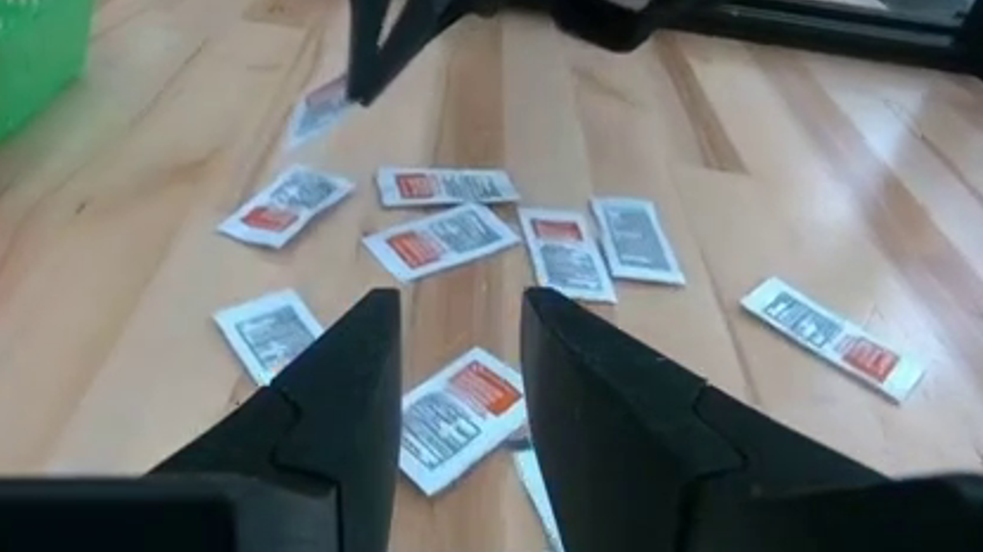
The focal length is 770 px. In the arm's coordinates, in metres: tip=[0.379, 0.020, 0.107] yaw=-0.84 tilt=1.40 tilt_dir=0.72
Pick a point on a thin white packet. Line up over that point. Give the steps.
Thin white packet: pixel (778, 304)
Going straight down, the gripper lands: below the image
Offset right in the image ≈ 0.152 m
Offset up in the image ≈ 0.161 m
Image right, in the arm's axes = (cos(yaw), sin(yaw)) = (cos(-0.84), sin(-0.84)) = (0.667, -0.745)
Image up, in the arm's axes = (-sin(yaw), cos(yaw)) = (0.745, 0.667)
Move = offset right × image right + offset up × image up = 0.152 × (0.667, -0.745) + 0.161 × (0.745, 0.667) = (0.221, -0.006) m
New position = tip + move = (0.379, 0.020) + (0.221, -0.006) = (0.600, 0.014) m
Length of the move = √(0.221² + (-0.006)²) = 0.221 m
Lined up before moving (within 0.02 m)? 0.221 ≥ 0.02, so no
